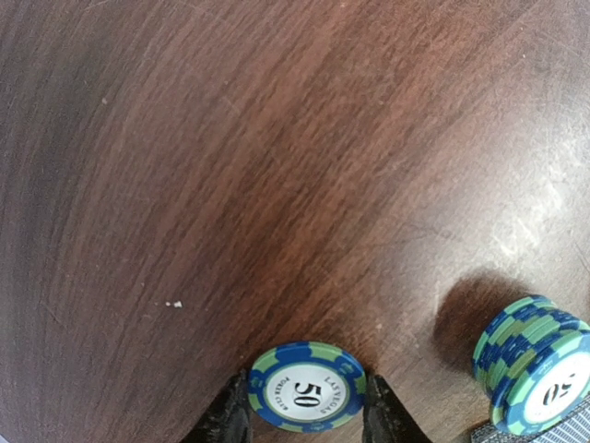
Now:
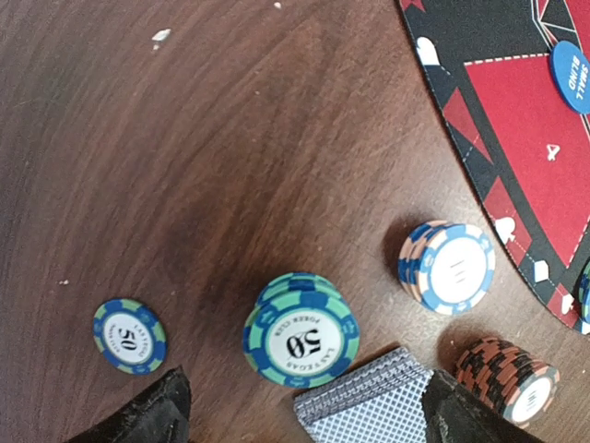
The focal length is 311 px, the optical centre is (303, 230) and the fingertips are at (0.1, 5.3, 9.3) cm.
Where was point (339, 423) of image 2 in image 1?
out of view
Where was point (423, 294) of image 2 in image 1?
out of view
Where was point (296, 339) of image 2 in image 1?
[556, 386]
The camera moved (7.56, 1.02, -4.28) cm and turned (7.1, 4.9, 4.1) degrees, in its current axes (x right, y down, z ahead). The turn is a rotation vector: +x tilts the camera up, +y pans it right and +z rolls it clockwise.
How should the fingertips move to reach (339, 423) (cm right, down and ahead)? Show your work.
In image 1: out of view, so can't triangulate
Estimated depth ≈ 12.6 cm
Right of the camera ≈ 1.7 cm
Down from the camera ≈ 9.0 cm
From the fingertips = (right, down, depth) - fingertips = (1.7, 9.0, 12.6) - (0.1, 5.3, 9.3) = (1.6, 3.7, 3.3) cm
Would closing now pinch that exact spot? no
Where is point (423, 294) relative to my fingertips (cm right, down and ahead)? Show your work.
In image 1: out of view, so can't triangulate
Estimated depth ≈ 12.0 cm
Right of the camera ≈ 5.0 cm
Down from the camera ≈ 2.6 cm
From the fingertips = (right, down, depth) - fingertips = (5.0, 2.6, 12.0) - (0.1, 5.3, 9.3) = (4.9, -2.7, 2.7) cm
Would closing now pinch that exact spot? no
